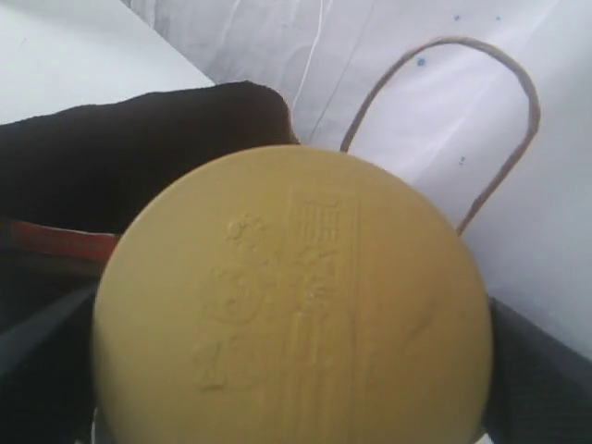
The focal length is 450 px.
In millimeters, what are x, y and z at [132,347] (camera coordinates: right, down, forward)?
(-26, 23, 73)

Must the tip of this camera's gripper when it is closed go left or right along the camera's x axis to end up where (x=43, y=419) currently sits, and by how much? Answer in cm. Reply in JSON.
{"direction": "left", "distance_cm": 3.3}

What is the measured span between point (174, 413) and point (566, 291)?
1.826 ft

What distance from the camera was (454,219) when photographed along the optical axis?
575mm

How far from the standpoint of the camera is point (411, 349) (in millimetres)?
74

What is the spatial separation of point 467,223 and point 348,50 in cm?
25.8

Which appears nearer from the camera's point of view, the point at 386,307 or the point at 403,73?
the point at 386,307

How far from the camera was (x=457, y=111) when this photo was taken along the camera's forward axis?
50.7 cm

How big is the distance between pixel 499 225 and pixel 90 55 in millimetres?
543

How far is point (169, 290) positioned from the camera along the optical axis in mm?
76

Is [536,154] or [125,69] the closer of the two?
[536,154]

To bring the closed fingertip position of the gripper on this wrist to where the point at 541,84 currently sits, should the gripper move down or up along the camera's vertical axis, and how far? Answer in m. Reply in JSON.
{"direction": "up", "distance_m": 0.141}

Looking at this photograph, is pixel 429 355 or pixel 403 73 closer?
pixel 429 355

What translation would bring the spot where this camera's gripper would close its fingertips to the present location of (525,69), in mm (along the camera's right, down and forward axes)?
(219, -156, 315)

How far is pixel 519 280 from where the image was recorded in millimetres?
551

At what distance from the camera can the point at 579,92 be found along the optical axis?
41.0cm

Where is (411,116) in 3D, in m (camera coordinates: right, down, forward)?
(0.141, -0.103, 0.553)

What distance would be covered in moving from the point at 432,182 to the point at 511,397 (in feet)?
1.69

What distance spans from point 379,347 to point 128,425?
1.58 inches

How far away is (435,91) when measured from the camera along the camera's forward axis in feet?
1.70

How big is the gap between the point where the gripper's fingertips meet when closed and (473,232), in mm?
495

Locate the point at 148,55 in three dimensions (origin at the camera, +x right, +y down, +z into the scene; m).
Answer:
(-0.195, -0.196, 0.613)

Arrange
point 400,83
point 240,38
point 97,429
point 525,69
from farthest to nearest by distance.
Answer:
point 240,38
point 400,83
point 525,69
point 97,429

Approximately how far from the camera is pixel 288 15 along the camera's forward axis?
0.61 m

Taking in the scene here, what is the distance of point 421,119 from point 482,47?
0.359 ft

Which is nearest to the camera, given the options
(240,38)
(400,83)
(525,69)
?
(525,69)

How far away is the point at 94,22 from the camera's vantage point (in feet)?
2.04
